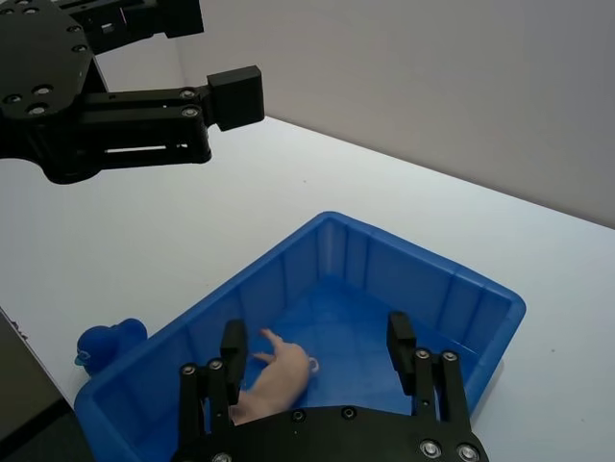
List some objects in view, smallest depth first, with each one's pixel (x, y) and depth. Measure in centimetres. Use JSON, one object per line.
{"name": "pink toy pig", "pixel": [287, 372], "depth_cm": 26.0}
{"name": "blue rubber duck", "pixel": [98, 346], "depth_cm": 27.5}
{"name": "blue plastic bin", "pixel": [330, 289], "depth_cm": 36.1}

